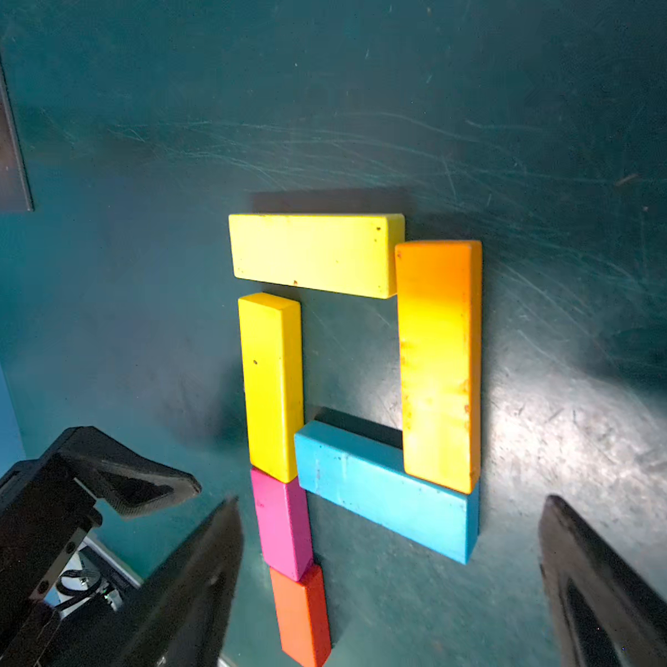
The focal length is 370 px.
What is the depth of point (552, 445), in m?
0.134
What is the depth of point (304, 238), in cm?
15.6
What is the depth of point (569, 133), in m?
0.112
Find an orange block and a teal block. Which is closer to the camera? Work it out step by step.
Orange block: pixel (298, 596), depth: about 21.7 cm
Teal block: pixel (350, 468), depth: about 17.1 cm
Compare the depths: 17.1 < 21.7
Answer: teal block
